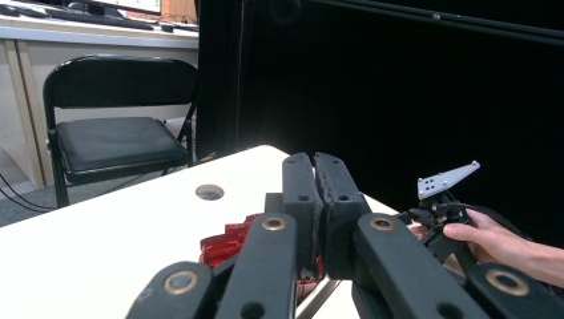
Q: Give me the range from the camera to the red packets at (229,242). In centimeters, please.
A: 19.5 cm
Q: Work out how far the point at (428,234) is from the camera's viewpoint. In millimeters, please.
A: 415 mm
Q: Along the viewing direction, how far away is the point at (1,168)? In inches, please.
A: 53.4 in
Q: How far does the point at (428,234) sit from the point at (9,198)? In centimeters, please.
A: 155.8 cm
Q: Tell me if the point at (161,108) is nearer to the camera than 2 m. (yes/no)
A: yes
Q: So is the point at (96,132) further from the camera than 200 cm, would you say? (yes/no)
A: no
